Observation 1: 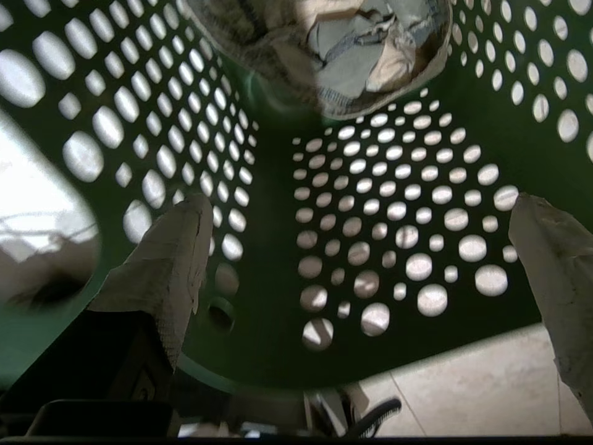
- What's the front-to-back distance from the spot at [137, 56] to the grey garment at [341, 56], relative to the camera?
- 148 mm.
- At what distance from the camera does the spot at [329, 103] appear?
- 436 mm.
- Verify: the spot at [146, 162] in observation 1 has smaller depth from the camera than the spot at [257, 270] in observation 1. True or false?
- True.
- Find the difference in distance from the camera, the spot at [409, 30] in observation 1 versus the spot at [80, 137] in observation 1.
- 185 mm.
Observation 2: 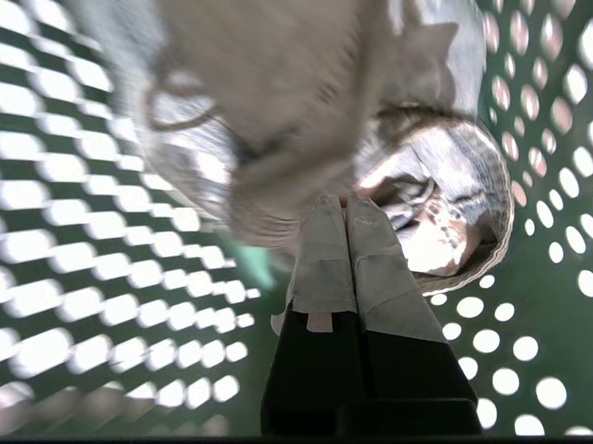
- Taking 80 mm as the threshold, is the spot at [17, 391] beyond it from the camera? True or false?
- True.
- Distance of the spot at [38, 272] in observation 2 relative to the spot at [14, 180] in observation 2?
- 46 mm.
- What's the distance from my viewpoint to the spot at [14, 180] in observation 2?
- 195 mm.
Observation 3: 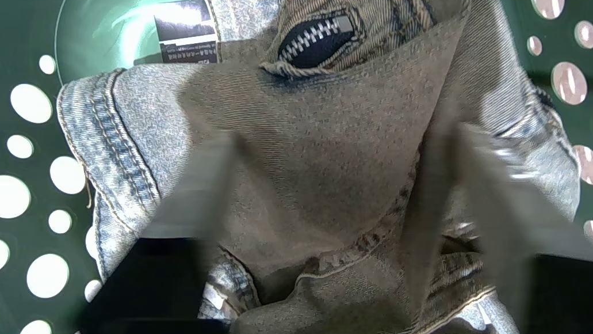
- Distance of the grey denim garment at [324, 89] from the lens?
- 140 mm.
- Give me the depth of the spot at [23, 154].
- 175 mm.
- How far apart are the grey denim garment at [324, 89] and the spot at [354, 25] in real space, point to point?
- 31 mm.
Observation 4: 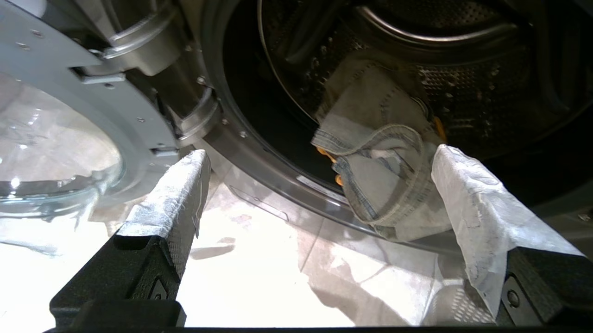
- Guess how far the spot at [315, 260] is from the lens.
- 849 mm.
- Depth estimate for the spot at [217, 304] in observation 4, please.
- 811 mm.
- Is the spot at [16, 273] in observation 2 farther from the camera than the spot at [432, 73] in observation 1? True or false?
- False.
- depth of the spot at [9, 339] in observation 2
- 180 mm.
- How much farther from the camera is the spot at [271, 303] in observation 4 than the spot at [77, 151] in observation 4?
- 443 mm.
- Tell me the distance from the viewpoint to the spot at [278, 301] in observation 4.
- 811 mm.
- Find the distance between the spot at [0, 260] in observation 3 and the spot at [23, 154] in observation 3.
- 47 mm.
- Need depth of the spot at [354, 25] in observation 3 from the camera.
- 147 mm.
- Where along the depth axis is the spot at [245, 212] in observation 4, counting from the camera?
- 906 mm.
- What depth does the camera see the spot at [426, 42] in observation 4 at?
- 741 mm.
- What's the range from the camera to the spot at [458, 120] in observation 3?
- 141 mm.
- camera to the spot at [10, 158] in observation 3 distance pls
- 169 mm.
